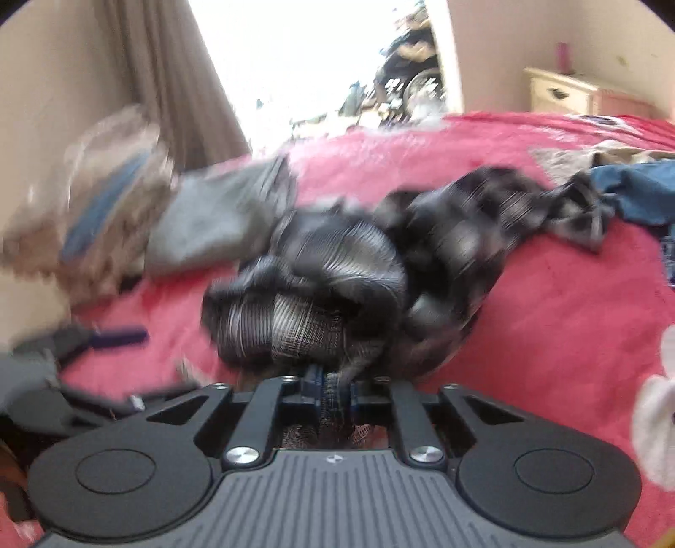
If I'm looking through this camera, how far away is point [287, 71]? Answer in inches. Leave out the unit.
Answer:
80.5
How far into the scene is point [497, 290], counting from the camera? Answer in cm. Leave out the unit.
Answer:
25.6
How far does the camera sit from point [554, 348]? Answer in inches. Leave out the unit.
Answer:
7.7
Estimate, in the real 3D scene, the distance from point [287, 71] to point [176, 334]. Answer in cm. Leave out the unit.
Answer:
248.9
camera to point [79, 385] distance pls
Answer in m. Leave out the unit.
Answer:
0.289
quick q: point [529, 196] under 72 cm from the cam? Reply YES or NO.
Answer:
YES
